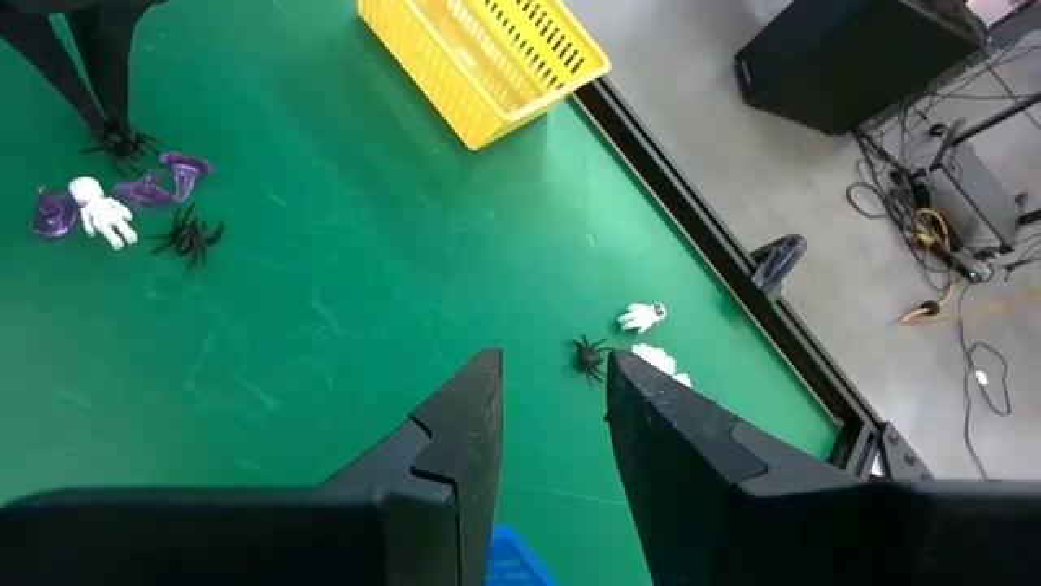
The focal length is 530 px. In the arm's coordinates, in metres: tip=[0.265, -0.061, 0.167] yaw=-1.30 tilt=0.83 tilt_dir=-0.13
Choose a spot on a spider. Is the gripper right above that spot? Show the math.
Spider: at (189, 238)
Going straight down, the gripper lands at: (399, 454)
Gap right in the picture ≈ -0.112 m
Gap up in the picture ≈ 0.097 m
Picture right, in the arm's axes = (cos(yaw), sin(yaw)) = (cos(-1.30), sin(-1.30)) = (0.267, -0.964)
Picture up, in the arm's axes = (-sin(yaw), cos(yaw)) = (0.964, 0.267)
Move = gap right × picture right + gap up × picture up = -0.112 × (0.267, -0.964) + 0.097 × (0.964, 0.267) = (0.064, 0.134) m
Target = tip + move = (0.265, -0.061) + (0.064, 0.134) = (0.329, 0.073) m
Distance to move = √(0.064² + 0.134²) = 0.148 m
Lined up (within 0.02 m)? 0.148 ≥ 0.02, so no
